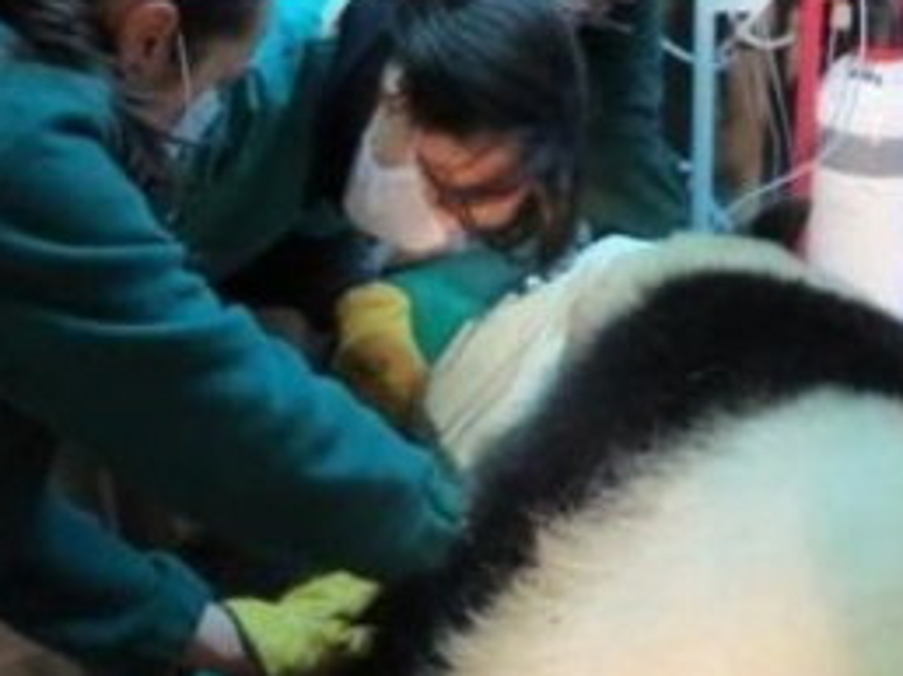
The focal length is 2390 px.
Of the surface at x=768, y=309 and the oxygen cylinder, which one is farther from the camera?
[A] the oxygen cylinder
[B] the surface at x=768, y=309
[A]

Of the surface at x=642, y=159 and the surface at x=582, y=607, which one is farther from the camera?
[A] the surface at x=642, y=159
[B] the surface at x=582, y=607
[A]

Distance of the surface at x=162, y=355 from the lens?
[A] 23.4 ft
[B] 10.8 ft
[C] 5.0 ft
[C]

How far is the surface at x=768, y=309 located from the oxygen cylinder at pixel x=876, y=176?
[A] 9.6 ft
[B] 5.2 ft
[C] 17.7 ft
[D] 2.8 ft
[D]

